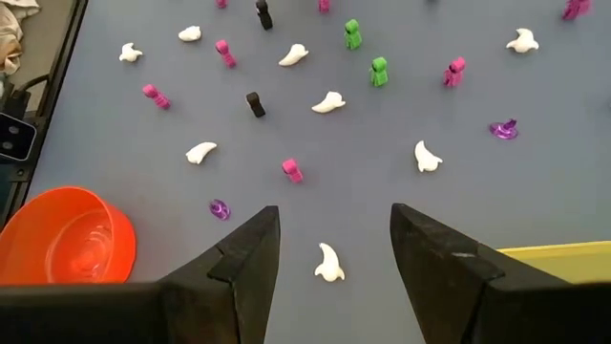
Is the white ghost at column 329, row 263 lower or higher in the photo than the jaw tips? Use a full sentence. The white ghost at column 329, row 263 is lower in the photo.
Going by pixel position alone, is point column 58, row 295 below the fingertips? Yes.
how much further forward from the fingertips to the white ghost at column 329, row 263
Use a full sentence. Looking down the gripper's axis, the fingertips are behind the white ghost at column 329, row 263 by 12.5 cm.
